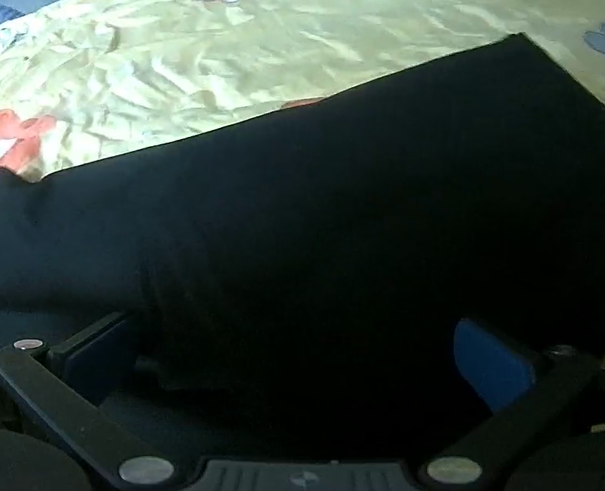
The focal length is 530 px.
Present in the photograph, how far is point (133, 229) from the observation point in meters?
0.177

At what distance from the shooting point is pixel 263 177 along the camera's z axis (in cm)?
18.7

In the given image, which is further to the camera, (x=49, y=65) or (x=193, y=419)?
(x=49, y=65)

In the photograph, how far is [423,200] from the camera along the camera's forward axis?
6.97 inches

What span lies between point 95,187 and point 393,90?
0.423 feet

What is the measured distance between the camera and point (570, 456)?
2.41 inches

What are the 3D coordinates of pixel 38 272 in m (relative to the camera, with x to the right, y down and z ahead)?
(-0.092, 0.011, 0.169)

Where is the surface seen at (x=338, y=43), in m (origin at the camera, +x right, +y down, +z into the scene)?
(0.023, -0.133, 0.331)

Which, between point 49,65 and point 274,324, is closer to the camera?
point 274,324

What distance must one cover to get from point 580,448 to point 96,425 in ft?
0.230

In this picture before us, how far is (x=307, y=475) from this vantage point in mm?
62

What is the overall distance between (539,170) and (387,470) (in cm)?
15.2

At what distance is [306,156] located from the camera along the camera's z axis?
0.192m

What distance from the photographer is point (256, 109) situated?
0.906 ft

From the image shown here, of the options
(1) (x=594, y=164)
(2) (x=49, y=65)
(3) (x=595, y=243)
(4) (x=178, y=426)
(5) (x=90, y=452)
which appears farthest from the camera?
(2) (x=49, y=65)

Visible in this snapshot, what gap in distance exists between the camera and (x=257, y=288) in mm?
159

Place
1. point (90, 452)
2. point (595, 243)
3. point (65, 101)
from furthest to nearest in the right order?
point (65, 101) → point (595, 243) → point (90, 452)

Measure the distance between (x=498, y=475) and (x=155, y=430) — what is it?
3.81 inches

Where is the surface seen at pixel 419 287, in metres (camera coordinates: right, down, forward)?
(0.035, 0.013, 0.156)

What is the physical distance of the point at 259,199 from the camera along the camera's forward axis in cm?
18.1

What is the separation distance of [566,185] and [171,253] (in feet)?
0.465

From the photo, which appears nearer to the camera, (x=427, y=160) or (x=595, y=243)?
(x=595, y=243)
